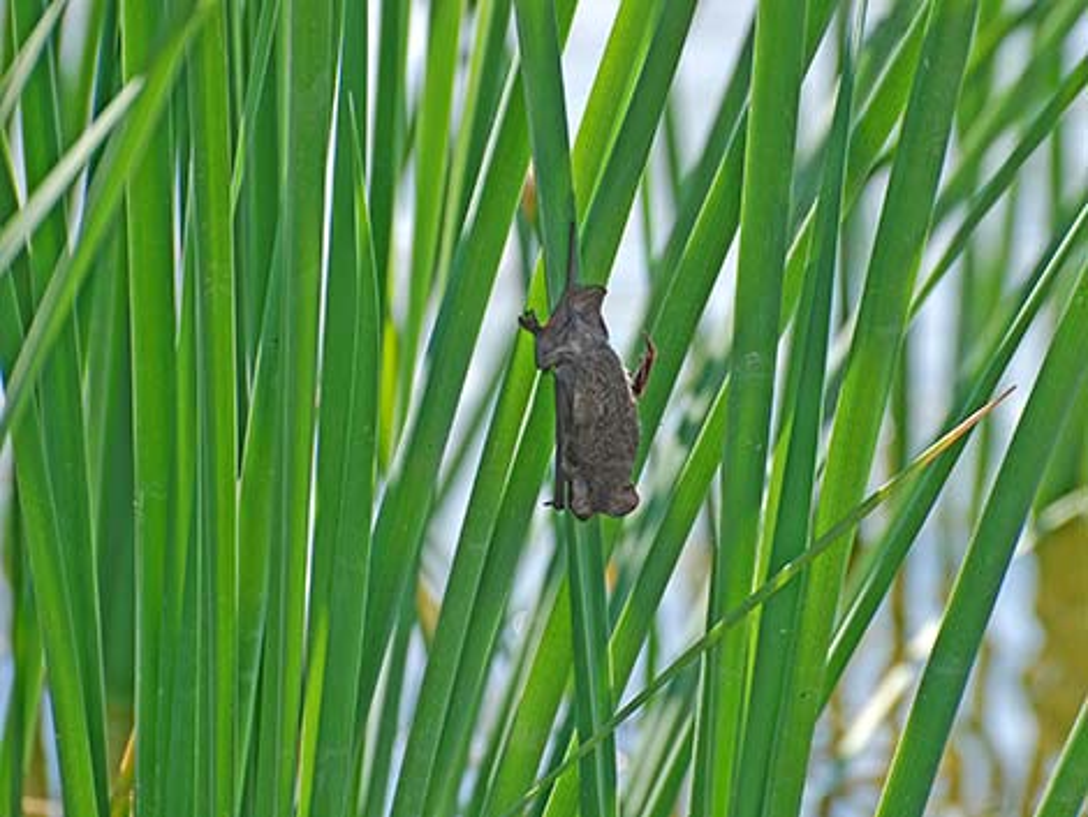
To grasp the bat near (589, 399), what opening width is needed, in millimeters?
27 mm.
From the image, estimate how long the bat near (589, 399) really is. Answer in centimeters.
9 cm.
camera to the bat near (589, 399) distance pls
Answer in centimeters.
100 cm.
